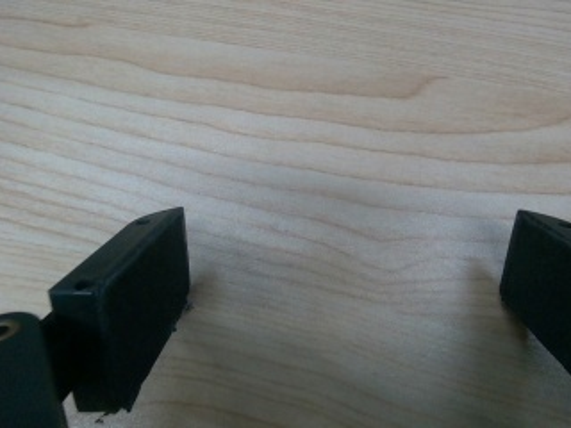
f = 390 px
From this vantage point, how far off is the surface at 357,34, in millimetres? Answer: 147
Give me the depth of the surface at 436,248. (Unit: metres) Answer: 0.112
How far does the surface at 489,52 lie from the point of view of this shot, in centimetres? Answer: 14.0
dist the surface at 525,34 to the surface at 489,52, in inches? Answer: 0.7
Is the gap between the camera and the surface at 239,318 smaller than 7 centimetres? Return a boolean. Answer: false
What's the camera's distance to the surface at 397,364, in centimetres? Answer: 10.2
